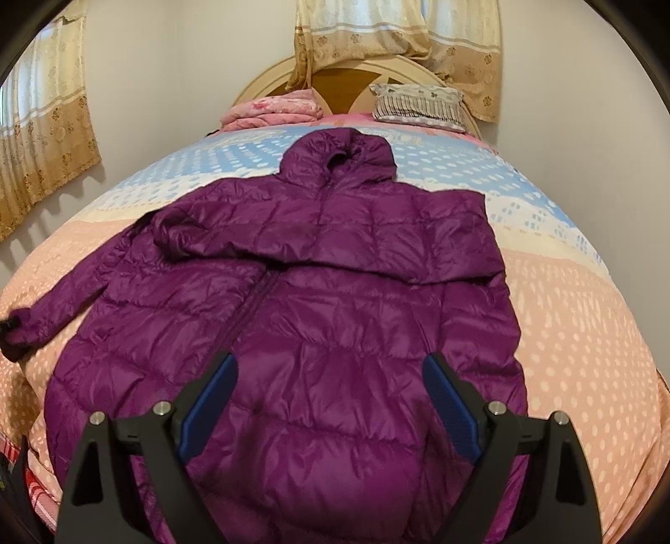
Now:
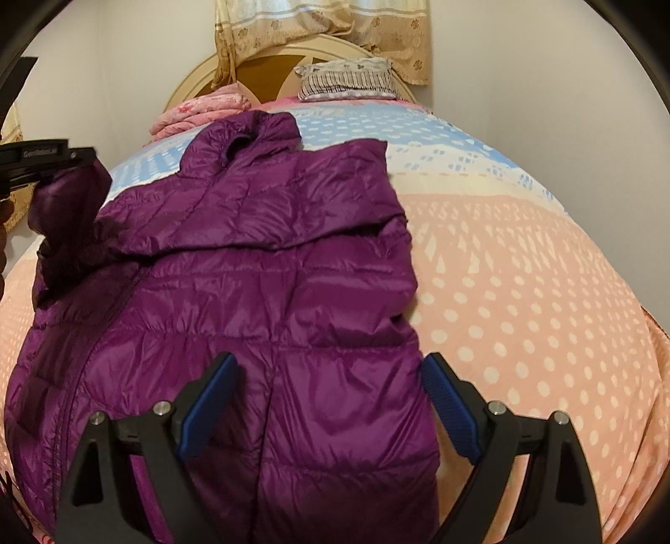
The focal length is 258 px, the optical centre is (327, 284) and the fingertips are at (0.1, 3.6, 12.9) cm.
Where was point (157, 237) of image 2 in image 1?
[291, 245]
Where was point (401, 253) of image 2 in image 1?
[508, 306]
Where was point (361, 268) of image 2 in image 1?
[486, 315]
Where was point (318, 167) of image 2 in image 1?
[440, 213]
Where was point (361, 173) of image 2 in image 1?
[477, 229]
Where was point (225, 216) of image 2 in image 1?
[362, 241]
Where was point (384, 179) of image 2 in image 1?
[492, 237]
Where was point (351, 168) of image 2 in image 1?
[470, 222]
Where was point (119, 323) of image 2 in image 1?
[260, 326]
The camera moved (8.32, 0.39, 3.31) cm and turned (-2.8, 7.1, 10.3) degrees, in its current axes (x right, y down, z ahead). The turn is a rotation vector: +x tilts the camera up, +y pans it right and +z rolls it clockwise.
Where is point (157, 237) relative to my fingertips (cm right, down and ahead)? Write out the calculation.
In image 1: (291, 245)
Lens distortion: too large to triangulate
Depth by eye ≈ 18.6 cm
Right of the camera ≈ -14.9 cm
Down from the camera ≈ -4.1 cm
From the fingertips = (right, down, depth) - fingertips = (-14.9, -4.1, 18.6) - (0.1, 3.6, 12.9) = (-15.0, -7.7, 5.7) cm
Between the fingers? no
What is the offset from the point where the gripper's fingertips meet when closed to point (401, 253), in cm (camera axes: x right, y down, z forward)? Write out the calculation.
In image 1: (508, 306)
Lens distortion: too large to triangulate
Depth by eye ≈ 17.1 cm
Right of the camera = (x - centre x) * depth / focal length = (401 - 327) * 17.1 / 258 = 4.9 cm
Down from the camera = (y - centre y) * depth / focal length = (253 - 284) * 17.1 / 258 = -2.1 cm
From the fingertips = (right, down, depth) - fingertips = (4.9, -2.1, 17.1) - (0.1, 3.6, 12.9) = (4.8, -5.7, 4.2) cm
Between the fingers? no
